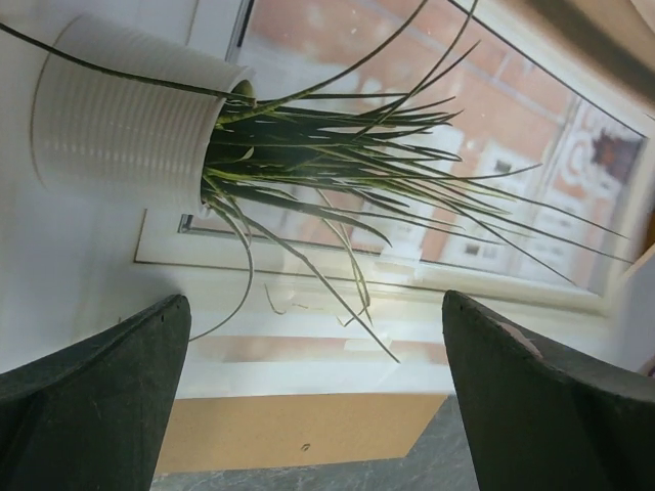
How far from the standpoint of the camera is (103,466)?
8.9 cm

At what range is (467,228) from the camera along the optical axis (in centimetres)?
22.5

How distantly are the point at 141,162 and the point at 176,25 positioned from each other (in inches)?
1.42

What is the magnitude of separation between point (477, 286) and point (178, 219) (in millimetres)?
183

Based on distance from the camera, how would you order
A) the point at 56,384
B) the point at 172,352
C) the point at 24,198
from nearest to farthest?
the point at 56,384 → the point at 24,198 → the point at 172,352

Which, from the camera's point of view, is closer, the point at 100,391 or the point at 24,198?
the point at 100,391

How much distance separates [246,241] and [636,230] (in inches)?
13.59

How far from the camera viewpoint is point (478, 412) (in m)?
0.115

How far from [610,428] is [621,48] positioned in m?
0.240

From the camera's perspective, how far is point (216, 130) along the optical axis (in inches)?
5.13

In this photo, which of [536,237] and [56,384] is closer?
[56,384]

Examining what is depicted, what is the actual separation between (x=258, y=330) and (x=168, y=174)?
0.080 m

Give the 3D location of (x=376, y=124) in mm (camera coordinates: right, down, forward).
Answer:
(18, -44, 162)

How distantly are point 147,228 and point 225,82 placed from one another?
0.048m

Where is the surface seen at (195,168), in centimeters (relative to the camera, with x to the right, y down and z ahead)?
(-3.5, -2.0, 11.6)

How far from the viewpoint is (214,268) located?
150mm

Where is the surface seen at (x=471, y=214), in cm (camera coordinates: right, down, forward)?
(7.1, -1.5, 22.1)

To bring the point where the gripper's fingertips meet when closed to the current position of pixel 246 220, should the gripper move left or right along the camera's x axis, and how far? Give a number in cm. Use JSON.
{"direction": "left", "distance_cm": 2.2}

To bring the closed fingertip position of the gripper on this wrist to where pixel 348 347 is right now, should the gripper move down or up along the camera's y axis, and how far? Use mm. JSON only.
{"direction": "down", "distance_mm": 30}

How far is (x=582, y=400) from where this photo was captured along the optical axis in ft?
0.231

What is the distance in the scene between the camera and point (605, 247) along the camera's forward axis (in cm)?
33.5

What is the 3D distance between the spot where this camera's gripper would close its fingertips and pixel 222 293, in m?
0.033

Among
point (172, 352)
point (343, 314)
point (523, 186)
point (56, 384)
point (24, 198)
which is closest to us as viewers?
point (56, 384)

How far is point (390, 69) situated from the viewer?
15.4cm

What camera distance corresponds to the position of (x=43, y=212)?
0.369ft

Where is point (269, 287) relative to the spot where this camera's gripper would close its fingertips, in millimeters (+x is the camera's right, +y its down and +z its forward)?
(-17, -3, 19)

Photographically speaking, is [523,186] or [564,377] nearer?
[564,377]
